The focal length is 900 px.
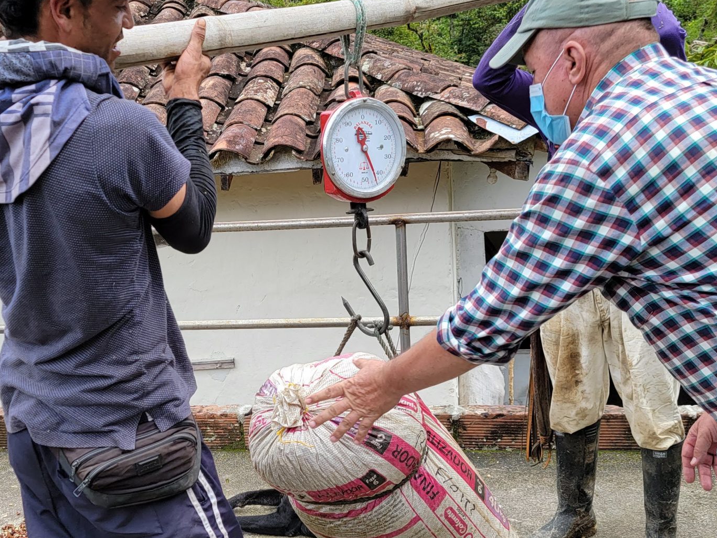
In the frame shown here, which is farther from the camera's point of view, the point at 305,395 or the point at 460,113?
the point at 460,113

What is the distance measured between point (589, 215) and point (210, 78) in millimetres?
6294

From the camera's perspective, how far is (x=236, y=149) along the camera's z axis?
19.8ft

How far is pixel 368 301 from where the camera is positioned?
6.99 meters

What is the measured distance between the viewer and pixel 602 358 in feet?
12.5

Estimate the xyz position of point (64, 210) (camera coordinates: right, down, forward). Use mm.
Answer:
(-590, -117, 1778)

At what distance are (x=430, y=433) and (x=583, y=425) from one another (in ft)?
3.92

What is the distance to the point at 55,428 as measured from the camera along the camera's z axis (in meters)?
1.92

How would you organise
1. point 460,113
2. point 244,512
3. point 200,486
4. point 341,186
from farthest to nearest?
point 460,113 → point 244,512 → point 341,186 → point 200,486

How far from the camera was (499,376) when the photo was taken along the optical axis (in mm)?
8239

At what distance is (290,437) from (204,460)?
1.11 ft

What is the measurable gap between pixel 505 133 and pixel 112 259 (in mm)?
4066

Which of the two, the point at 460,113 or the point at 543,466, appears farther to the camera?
the point at 460,113

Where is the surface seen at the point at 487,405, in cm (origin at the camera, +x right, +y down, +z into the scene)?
(68, 74, 488)

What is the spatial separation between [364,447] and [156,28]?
4.37ft

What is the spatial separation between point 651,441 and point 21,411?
2.47m

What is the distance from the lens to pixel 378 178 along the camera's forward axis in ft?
10.5

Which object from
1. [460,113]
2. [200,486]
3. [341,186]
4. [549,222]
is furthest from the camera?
[460,113]

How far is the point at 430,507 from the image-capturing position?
8.50 ft

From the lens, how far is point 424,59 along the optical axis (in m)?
9.09

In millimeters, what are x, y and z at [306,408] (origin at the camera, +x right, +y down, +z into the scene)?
(-145, 386, 2471)

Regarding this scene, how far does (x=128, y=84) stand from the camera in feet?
24.5

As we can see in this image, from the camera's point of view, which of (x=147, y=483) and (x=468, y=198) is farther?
(x=468, y=198)
